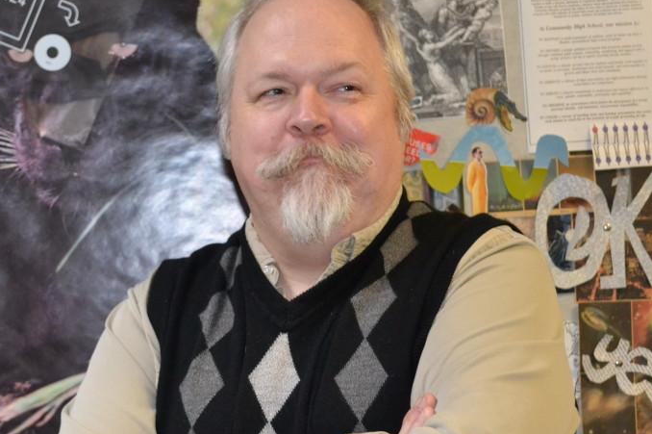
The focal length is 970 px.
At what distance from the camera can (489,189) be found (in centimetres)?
207

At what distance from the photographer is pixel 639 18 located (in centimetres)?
212

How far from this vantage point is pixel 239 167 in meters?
1.58

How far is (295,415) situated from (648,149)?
1068 millimetres

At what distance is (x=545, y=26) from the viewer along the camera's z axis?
2.10 m

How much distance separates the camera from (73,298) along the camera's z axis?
1.99 meters

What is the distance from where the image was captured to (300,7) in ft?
5.18

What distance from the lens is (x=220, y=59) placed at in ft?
5.59

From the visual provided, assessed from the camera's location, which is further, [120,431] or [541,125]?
[541,125]

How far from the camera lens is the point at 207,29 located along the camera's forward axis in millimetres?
2029

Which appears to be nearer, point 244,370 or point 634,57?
point 244,370

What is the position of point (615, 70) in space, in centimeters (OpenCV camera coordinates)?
(62, -31, 212)

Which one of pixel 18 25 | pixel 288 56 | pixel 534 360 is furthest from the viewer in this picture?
pixel 18 25

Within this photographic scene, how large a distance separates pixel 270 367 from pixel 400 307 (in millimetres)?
221

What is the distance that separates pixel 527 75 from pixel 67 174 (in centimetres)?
100

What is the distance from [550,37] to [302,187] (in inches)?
34.0

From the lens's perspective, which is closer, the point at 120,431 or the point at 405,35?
the point at 120,431

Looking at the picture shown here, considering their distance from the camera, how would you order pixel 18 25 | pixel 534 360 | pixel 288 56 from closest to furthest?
pixel 534 360 < pixel 288 56 < pixel 18 25

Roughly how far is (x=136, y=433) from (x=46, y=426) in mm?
554

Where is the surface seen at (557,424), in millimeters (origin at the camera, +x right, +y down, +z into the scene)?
(297, 267, 1278)

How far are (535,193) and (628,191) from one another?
199 millimetres

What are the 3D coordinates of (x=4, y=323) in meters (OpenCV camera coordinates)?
(-0.66, 0.22, 1.97)

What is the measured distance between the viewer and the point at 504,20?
6.87ft
